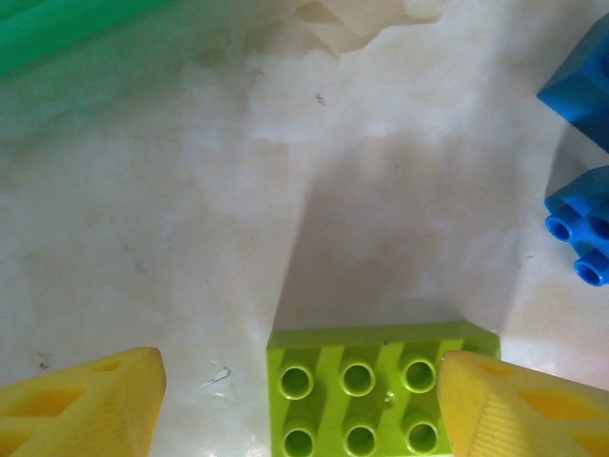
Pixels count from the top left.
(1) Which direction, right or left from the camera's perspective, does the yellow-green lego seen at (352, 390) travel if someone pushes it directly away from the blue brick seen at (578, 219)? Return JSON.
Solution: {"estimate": "left"}
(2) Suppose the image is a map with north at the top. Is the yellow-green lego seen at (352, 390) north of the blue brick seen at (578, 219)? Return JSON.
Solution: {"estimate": "no"}
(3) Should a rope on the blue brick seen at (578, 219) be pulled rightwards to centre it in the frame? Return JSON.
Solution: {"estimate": "no"}
